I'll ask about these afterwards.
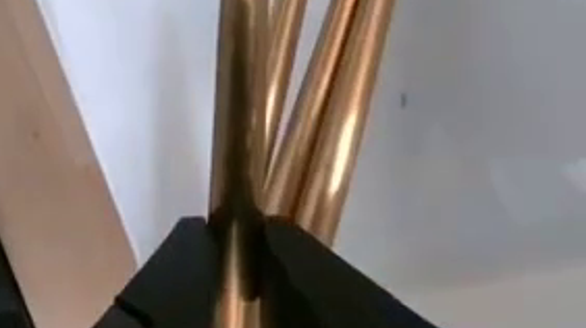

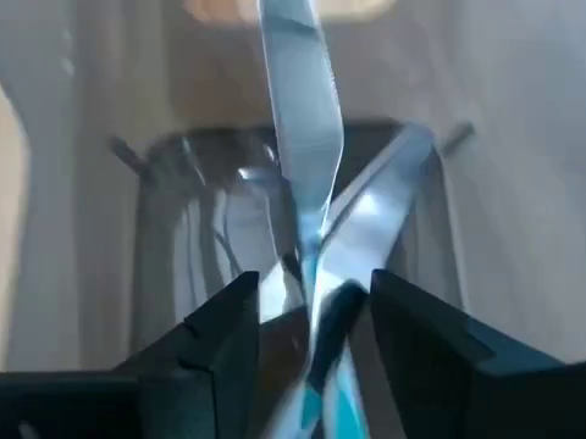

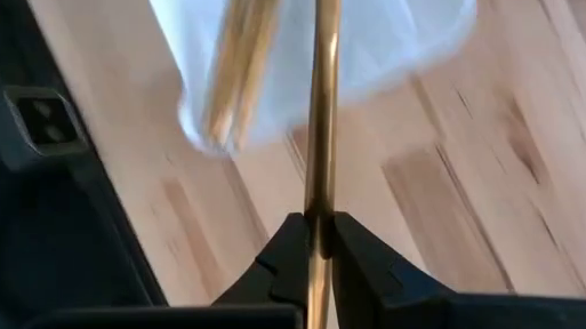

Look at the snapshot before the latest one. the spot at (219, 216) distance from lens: 154 mm
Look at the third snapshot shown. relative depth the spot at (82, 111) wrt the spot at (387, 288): 208 mm
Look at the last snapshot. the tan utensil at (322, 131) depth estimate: 105 mm
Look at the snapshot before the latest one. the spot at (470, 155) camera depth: 161 mm
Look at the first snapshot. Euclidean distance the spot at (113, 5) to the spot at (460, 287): 134 mm
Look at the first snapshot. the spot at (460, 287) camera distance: 200 mm
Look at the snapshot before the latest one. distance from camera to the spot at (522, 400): 50 mm
